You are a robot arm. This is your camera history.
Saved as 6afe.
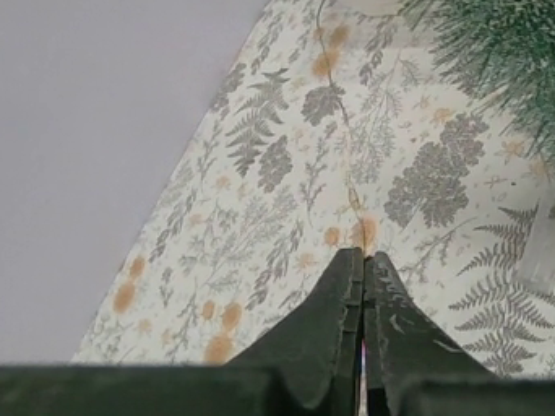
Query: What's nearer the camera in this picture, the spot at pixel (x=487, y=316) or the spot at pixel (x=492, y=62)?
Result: The spot at pixel (x=492, y=62).
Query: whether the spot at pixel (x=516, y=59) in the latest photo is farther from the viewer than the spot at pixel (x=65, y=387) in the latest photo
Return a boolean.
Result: True
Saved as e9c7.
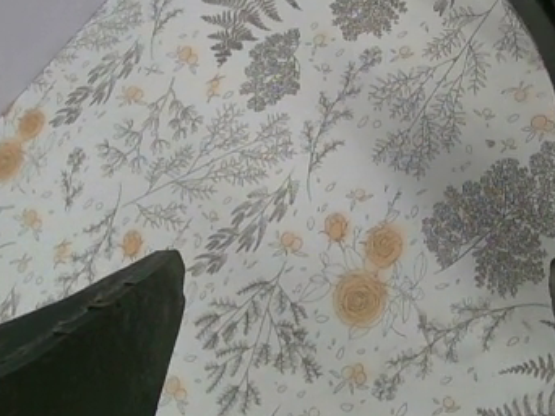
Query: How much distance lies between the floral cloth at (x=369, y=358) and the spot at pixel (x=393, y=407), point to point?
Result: About 36 mm.
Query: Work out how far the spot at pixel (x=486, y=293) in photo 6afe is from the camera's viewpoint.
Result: About 507 mm.
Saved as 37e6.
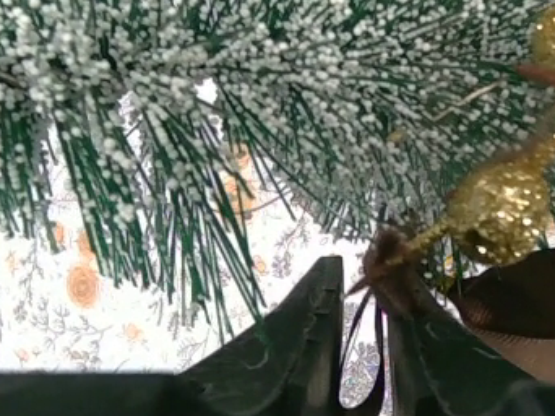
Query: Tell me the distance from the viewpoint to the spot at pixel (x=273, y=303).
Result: About 494 mm.
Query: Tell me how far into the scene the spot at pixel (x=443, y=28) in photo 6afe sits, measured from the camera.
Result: About 306 mm.
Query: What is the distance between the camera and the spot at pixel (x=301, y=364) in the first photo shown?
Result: About 83 mm.
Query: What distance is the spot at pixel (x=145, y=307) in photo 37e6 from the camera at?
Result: About 561 mm.
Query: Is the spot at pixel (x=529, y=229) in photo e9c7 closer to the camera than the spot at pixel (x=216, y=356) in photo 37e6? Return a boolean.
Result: False
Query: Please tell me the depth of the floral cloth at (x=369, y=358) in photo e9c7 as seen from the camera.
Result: About 438 mm.
